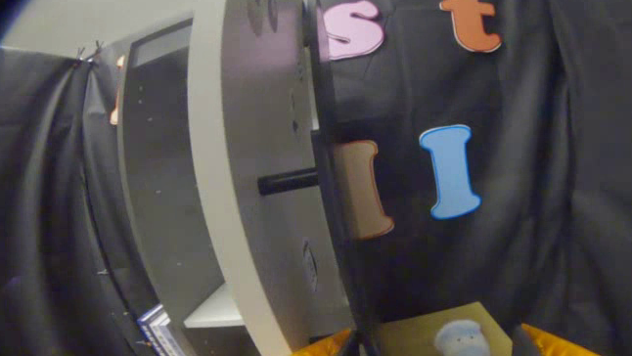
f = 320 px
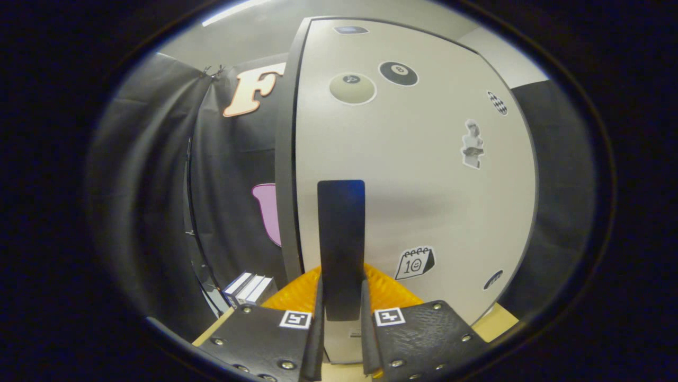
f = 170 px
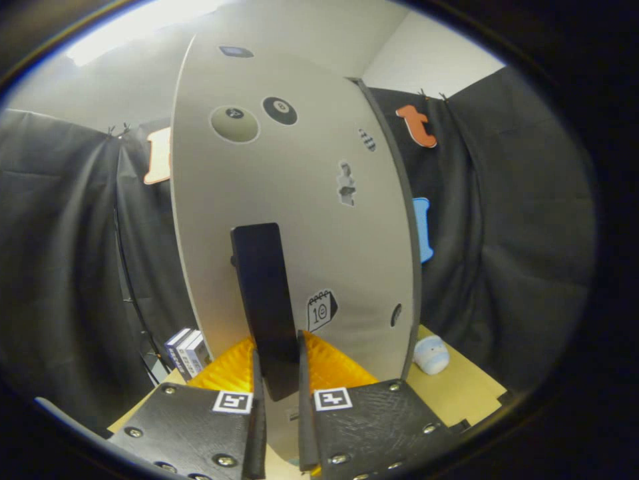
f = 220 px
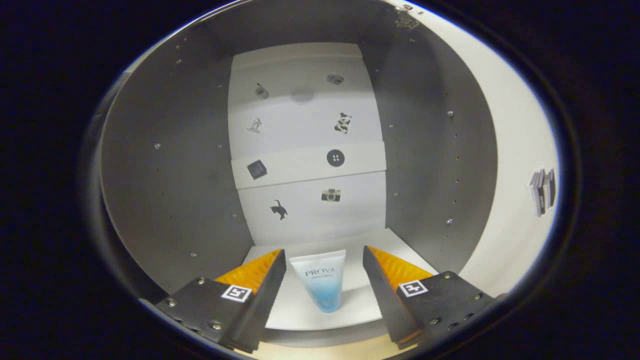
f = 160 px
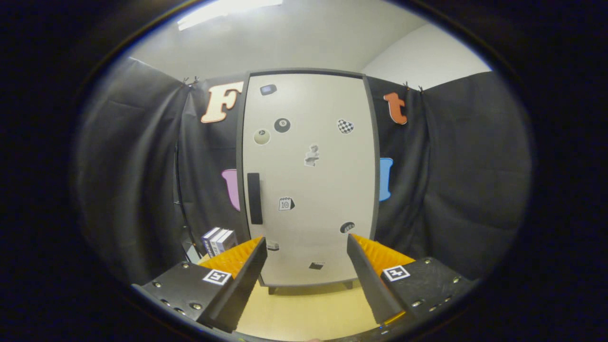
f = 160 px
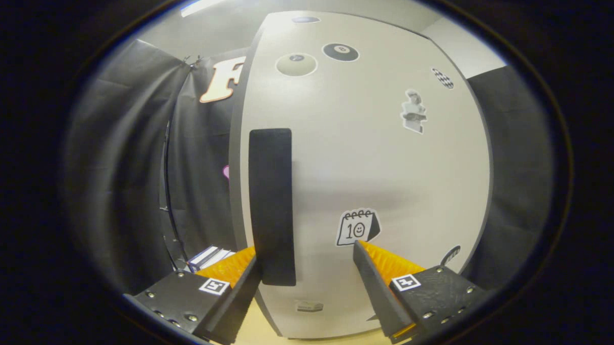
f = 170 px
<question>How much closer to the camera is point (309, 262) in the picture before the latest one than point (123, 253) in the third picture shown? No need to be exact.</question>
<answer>201 mm.</answer>
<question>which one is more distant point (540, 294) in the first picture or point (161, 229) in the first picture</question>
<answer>Point (540, 294) in the first picture.</answer>
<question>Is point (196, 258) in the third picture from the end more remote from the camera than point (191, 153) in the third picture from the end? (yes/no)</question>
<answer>No.</answer>
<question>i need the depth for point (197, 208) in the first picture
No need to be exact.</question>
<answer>About 738 mm.</answer>
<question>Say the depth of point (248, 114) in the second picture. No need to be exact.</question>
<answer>About 521 mm.</answer>
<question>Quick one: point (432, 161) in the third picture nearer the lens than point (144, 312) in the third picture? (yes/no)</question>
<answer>No.</answer>
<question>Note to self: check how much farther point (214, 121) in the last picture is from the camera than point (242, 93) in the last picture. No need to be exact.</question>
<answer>About 470 mm.</answer>
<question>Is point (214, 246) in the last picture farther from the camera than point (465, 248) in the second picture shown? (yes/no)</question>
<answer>Yes.</answer>
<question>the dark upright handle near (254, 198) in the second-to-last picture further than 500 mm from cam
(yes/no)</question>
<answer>No.</answer>
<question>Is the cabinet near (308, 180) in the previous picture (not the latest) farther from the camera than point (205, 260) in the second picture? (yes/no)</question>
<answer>No.</answer>
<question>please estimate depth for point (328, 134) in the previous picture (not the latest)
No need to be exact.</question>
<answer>About 385 mm.</answer>
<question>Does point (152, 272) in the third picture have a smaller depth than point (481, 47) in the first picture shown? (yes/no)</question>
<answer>Yes.</answer>
